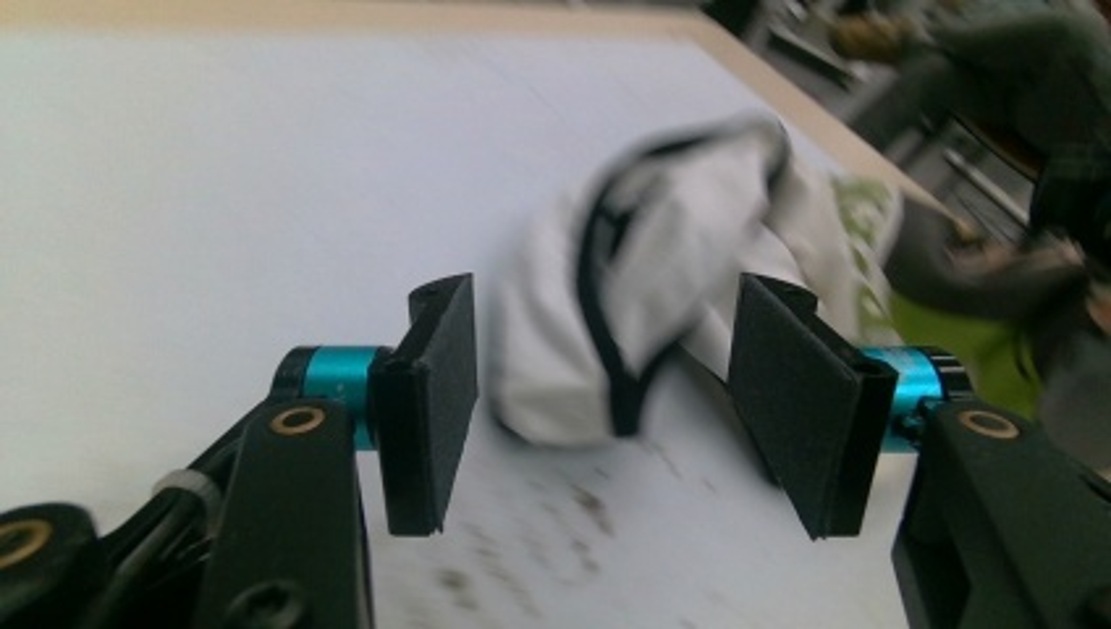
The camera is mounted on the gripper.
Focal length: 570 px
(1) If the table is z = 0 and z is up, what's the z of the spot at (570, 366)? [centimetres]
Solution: It's 1.8 cm up.
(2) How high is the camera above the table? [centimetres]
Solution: It's 14.9 cm up.
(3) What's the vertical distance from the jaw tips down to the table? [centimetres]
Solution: The drop is 7.1 cm.
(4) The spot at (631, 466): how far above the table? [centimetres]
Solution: It's 0.0 cm up.
